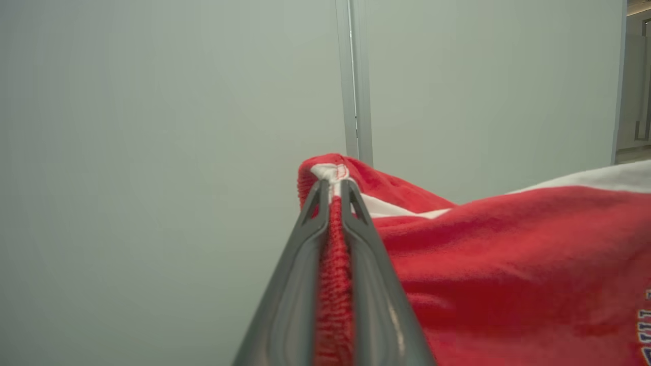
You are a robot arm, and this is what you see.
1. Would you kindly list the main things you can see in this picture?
Gripper fingers, red and white fabric, pale panels, an upright strip
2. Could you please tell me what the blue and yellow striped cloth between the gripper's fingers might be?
The cloth between the fingers is actually red and white, and it looks like part of a garment.
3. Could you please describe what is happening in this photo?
A gripper with two grey fingers is holding the edge of a piece of red and white fabric, which stretches off to the right. Behind it is a plain, pale grey-green surface divided by an upright strip.
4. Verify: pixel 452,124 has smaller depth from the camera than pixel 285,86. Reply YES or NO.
NO
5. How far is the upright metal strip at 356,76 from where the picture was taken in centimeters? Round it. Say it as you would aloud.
Fifty-five centimetres
